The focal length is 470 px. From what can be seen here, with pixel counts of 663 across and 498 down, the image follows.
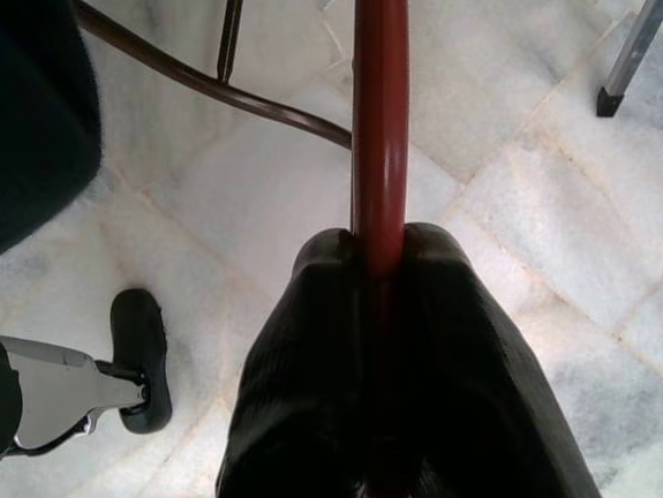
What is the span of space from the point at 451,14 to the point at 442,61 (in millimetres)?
69

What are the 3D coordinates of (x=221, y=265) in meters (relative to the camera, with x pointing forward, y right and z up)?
(0.636, -0.150, -0.023)

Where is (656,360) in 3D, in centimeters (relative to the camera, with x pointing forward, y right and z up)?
(61.6, 42.9, -14.7)

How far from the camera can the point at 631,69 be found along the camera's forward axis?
1.869 feet

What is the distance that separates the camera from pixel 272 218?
24.97 inches

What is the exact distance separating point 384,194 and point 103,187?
663 millimetres

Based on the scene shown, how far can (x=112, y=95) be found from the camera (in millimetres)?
654

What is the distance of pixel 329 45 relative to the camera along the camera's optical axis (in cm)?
64.4

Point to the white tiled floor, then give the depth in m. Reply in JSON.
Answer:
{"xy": [512, 125], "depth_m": 0.635}

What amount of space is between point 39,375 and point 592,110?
2.327ft

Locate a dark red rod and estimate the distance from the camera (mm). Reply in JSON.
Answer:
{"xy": [379, 89], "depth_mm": 77}

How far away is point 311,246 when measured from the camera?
0.280 ft

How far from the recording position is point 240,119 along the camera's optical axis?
64.2 centimetres

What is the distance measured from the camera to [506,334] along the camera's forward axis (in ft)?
0.213

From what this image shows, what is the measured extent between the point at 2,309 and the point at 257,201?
1.288 ft

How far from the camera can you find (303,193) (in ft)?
2.080
